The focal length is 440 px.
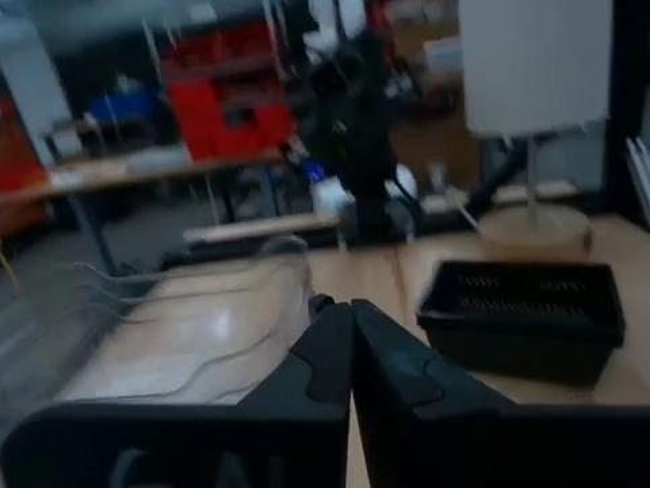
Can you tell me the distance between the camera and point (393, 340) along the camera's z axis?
0.265 ft

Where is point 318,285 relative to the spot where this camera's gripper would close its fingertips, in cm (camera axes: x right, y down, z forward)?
(-1.7, 3.8, 51.0)

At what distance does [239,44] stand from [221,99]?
0.380 metres

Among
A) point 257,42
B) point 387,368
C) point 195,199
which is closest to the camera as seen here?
point 387,368

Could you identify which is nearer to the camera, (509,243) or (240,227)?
(509,243)

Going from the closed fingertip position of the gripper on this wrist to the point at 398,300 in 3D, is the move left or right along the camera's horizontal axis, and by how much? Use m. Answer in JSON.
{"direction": "right", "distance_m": 0.083}

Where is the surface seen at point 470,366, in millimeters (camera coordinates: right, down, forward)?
(133, 112, 402)

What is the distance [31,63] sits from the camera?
3.503 meters

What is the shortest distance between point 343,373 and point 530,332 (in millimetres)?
336

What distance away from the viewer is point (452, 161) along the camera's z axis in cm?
194.2

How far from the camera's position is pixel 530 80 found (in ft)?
1.621

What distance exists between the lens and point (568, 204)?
2.144ft

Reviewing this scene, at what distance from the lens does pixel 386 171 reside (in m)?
0.651

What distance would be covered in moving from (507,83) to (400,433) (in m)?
0.527

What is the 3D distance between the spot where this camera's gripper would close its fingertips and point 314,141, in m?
0.432

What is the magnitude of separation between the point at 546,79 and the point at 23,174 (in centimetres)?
287.3

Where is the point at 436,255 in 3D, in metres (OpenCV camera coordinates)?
(0.158, 0.016, 0.626)

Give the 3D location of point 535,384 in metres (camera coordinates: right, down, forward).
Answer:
(0.182, 0.121, 0.378)

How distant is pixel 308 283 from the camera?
613mm

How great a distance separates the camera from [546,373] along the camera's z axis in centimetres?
37.2

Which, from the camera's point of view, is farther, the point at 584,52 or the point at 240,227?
the point at 240,227

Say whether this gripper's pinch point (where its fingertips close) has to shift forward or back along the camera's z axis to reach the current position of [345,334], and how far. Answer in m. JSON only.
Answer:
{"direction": "back", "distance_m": 0.026}

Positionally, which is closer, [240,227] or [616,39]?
[616,39]

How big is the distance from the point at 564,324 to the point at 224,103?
198.1 cm

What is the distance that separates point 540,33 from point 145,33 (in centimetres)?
357.9

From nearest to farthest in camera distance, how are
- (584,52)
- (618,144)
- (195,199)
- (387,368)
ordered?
1. (387,368)
2. (584,52)
3. (618,144)
4. (195,199)

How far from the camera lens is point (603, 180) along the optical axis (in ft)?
2.130
